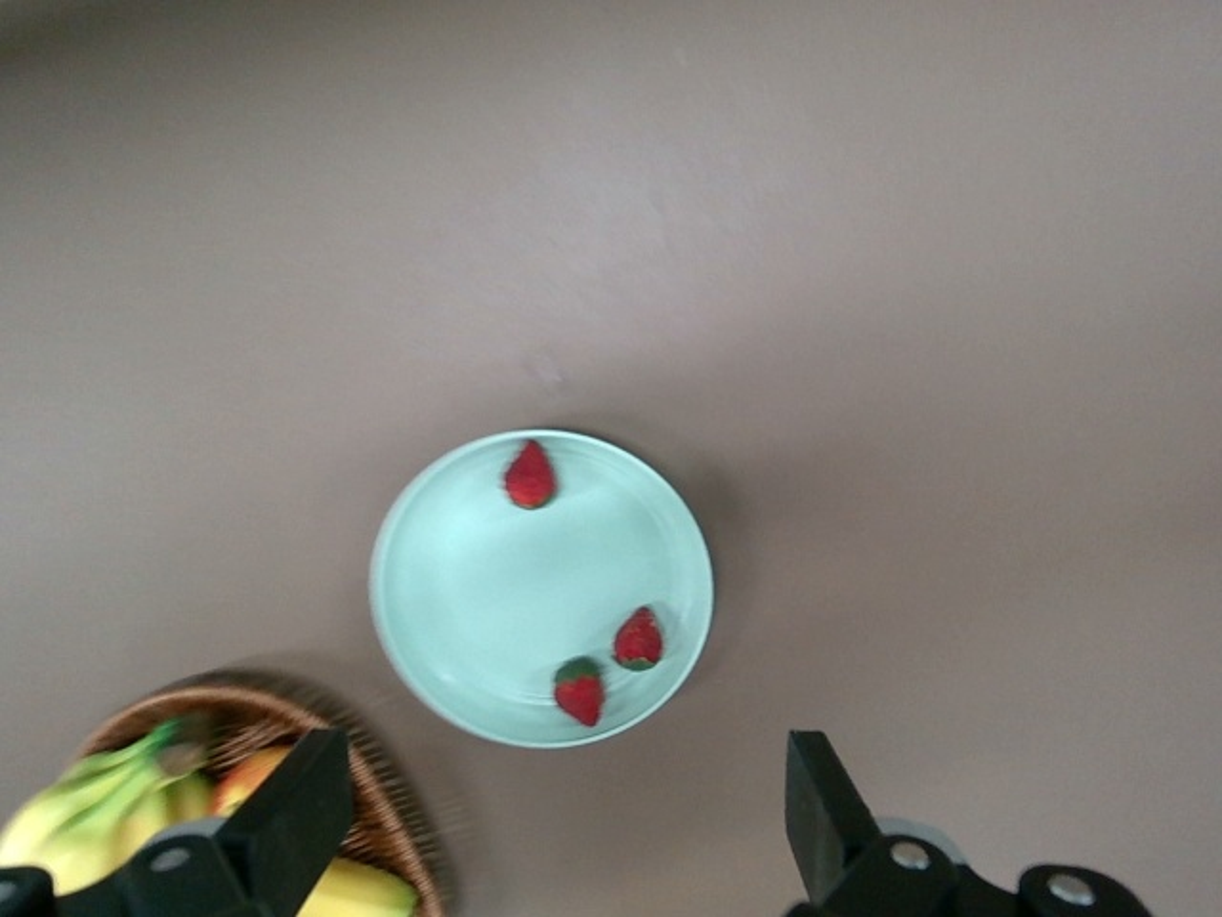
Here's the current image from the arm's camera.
1. Locate the berries in 3D relative to the camera. Output x, y, z in centimeters, where the axes are x right, y down, z forward.
[-4.8, 0.4, 41.6]
